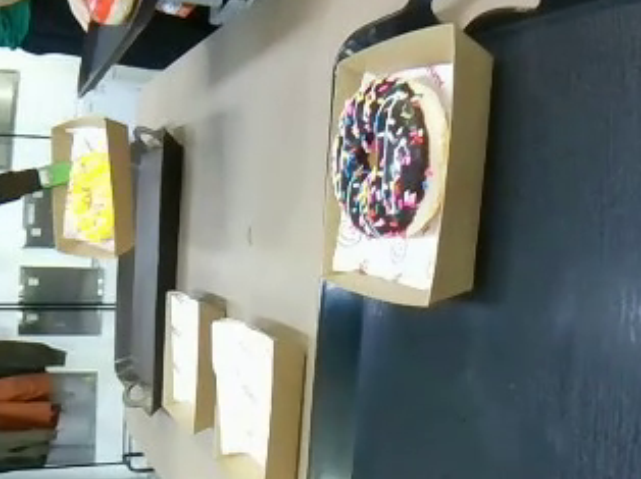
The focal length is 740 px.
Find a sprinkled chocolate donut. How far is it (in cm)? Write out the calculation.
Position in the image: (390, 135)
Edge pixels: (378, 234), (396, 78)
Size in the image = √((396 - 378)² + (234 - 78)²) = 157 px
Real size ≈ 8.8 cm
Distance = focal length · real size / size in the image = 740 · 8.8 / 157 = 41.5 cm
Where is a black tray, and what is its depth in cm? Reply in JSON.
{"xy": [517, 394], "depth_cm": 35.4}
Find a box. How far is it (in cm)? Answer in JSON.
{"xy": [446, 265], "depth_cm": 36.7}
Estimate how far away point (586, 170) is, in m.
0.309
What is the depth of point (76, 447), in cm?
437.5
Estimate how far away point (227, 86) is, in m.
0.780
